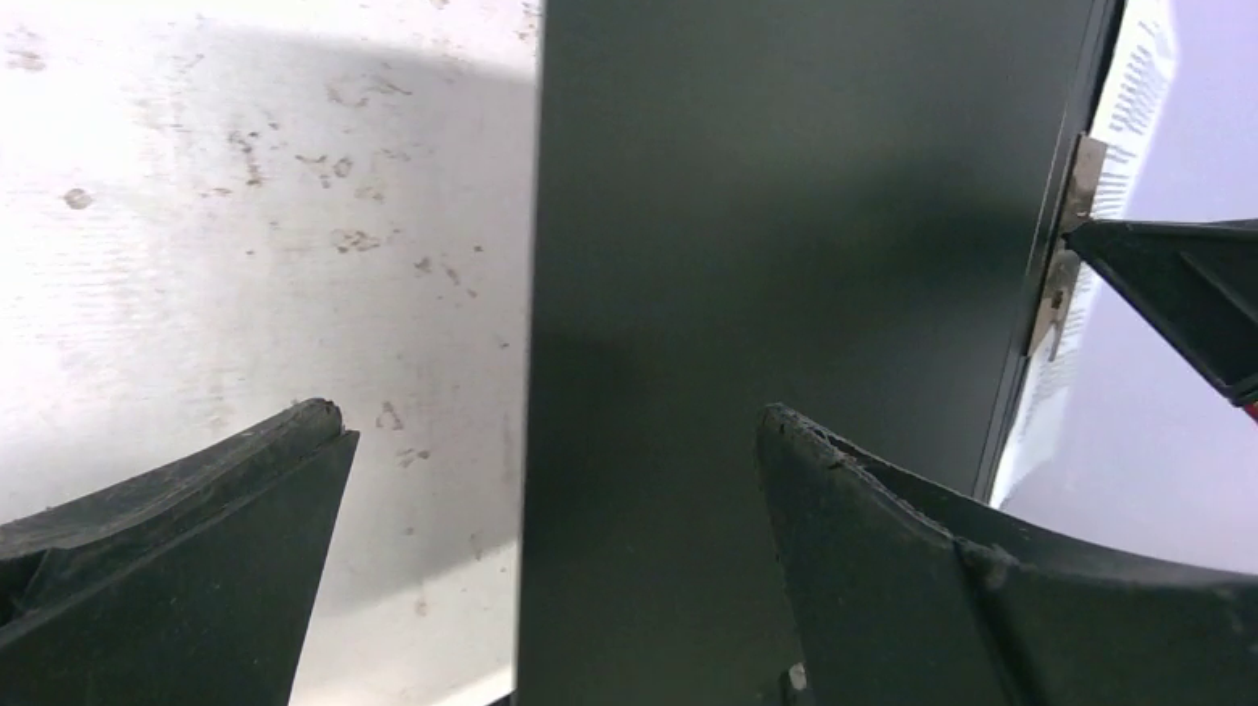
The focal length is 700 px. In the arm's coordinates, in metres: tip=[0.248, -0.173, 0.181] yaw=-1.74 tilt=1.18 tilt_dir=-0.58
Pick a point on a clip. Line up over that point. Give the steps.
Clip: pixel (1074, 207)
Spot straight below the gripper: (254, 417)
Offset right in the image: about 0.261 m
Offset up in the image: about 0.093 m
Image right, in the arm's axes = (cos(yaw), sin(yaw)) = (cos(-1.74), sin(-1.74)) = (-0.168, -0.986)
Image up, in the arm's axes = (-sin(yaw), cos(yaw)) = (0.986, -0.168)
Move = offset right * image right + offset up * image up = 0.261 * (-0.168, -0.986) + 0.093 * (0.986, -0.168) = (0.048, -0.273) m
Target = tip + move = (0.248, -0.173) + (0.048, -0.273) = (0.296, -0.446) m
Length of the move = sqrt(0.048^2 + (-0.273)^2) = 0.277 m
Lined up before moving (within 0.02 m)? 0.277 >= 0.02, so no
